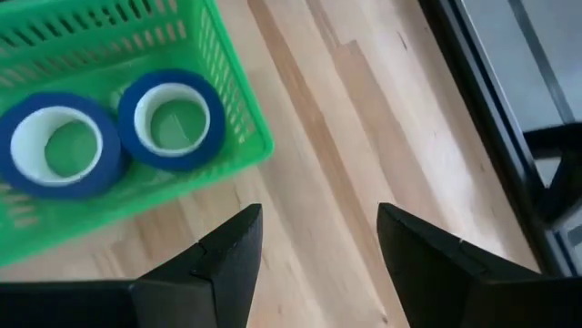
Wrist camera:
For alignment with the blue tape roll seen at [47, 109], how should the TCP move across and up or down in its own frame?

14.7 cm to the left, 2.8 cm up

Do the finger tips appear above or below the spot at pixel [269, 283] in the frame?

above

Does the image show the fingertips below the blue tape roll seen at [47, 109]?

yes

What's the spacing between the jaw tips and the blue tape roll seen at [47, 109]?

16.3 cm

